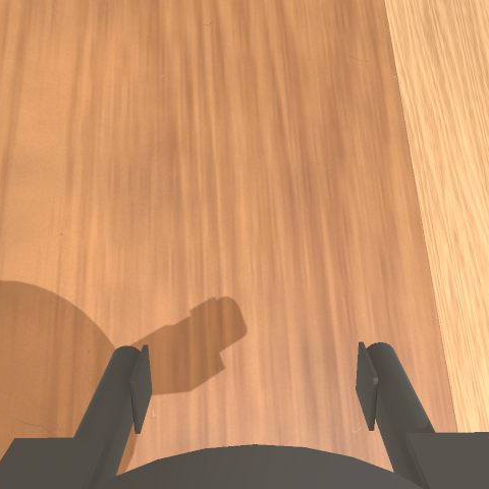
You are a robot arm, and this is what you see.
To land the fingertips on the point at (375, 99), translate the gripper 7 cm to the right, 7 cm up and 16 cm forward.
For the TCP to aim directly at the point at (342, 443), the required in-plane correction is 4 cm to the right and 7 cm down.
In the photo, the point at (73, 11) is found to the left of the gripper.
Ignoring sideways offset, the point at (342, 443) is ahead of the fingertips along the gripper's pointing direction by 4 cm.
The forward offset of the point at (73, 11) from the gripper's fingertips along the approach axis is 14 cm.
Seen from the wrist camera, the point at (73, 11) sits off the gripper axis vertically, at 11 cm up.
